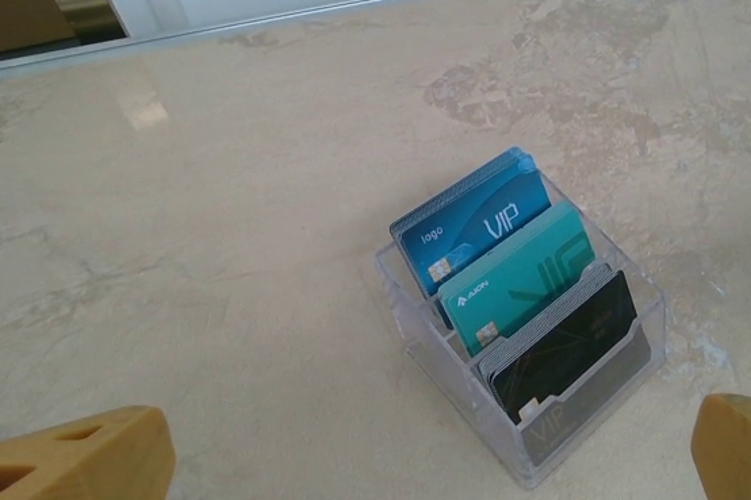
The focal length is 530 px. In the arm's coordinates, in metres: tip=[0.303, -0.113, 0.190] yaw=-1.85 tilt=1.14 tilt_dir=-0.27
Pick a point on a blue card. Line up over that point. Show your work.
Blue card: pixel (475, 227)
Going straight down, the gripper lands: below the image
Error right in the image ≈ 0.023 m
Error up in the image ≈ 0.134 m
Image right, in the arm's axes = (cos(yaw), sin(yaw)) = (cos(-1.85), sin(-1.85)) = (-0.276, -0.961)
Image up, in the arm's axes = (-sin(yaw), cos(yaw)) = (0.961, -0.276)
Move = error right × image right + error up × image up = 0.023 × (-0.276, -0.961) + 0.134 × (0.961, -0.276) = (0.122, -0.059) m
Target = tip + move = (0.303, -0.113) + (0.122, -0.059) = (0.425, -0.172) m
Distance to move = √(0.122² + (-0.059)²) = 0.136 m
Lined up to begin with (within 0.02 m)? 0.136 ≥ 0.02, so no
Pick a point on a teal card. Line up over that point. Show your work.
Teal card: pixel (516, 281)
Going straight down, the gripper lands: below the image
Error right in the image ≈ 0.041 m
Error up in the image ≈ 0.108 m
Image right, in the arm's axes = (cos(yaw), sin(yaw)) = (cos(-1.85), sin(-1.85)) = (-0.276, -0.961)
Image up, in the arm's axes = (-sin(yaw), cos(yaw)) = (0.961, -0.276)
Move = error right × image right + error up × image up = 0.041 × (-0.276, -0.961) + 0.108 × (0.961, -0.276) = (0.092, -0.069) m
Target = tip + move = (0.303, -0.113) + (0.092, -0.069) = (0.395, -0.182) m
Distance to move = √(0.092² + (-0.069)²) = 0.115 m
Lined up to begin with (within 0.02 m)? 0.115 ≥ 0.02, so no
